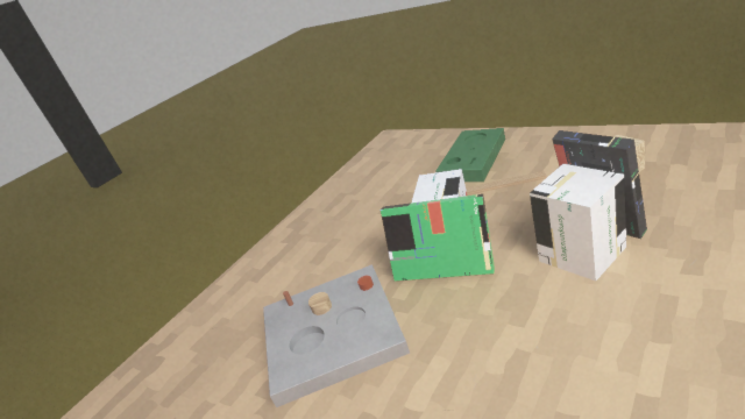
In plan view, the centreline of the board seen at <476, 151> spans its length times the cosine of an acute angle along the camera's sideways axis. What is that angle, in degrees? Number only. 64
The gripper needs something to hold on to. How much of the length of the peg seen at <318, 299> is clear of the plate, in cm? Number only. 1.1
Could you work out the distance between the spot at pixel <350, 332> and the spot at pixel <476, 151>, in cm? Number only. 34.4
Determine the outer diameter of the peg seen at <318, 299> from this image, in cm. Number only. 2.2
